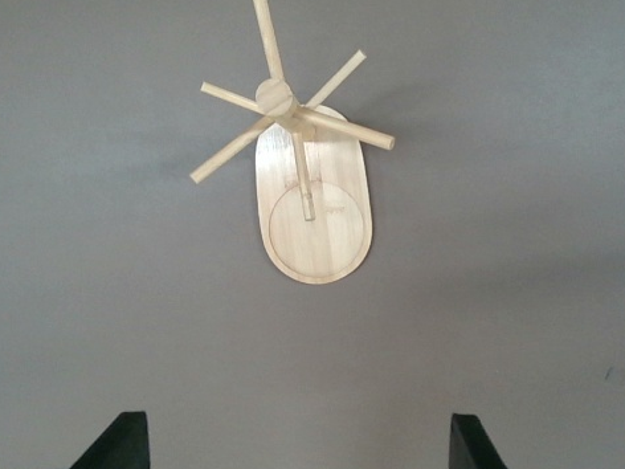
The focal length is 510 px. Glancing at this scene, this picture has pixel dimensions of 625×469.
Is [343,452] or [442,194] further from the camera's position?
[343,452]

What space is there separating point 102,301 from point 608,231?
2.127ft

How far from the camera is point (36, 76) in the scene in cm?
64.1

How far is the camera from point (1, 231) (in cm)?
66.6

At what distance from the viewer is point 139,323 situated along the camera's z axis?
67.2cm

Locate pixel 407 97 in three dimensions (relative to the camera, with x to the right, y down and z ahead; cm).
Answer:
(11.4, -16.5, 61.8)

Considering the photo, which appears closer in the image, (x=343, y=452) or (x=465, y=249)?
(x=465, y=249)

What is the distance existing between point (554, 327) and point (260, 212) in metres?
0.401

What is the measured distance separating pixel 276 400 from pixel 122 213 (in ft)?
1.023

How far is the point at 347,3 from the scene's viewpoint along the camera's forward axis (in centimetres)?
61.0

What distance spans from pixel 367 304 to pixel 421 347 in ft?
0.300

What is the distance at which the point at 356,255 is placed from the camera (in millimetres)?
635

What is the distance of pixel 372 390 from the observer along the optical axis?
26.18 inches

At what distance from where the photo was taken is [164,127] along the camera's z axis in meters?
0.639

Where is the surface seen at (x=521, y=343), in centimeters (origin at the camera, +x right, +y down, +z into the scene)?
(26.9, 14.1, 64.6)

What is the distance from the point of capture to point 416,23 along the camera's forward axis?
60.8cm

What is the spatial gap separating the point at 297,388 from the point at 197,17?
0.478 meters

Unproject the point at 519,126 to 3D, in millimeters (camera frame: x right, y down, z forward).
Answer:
(251, -131, 615)

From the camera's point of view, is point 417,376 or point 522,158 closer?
point 522,158

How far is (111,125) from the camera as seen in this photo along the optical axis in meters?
0.643

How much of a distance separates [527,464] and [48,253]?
688 millimetres
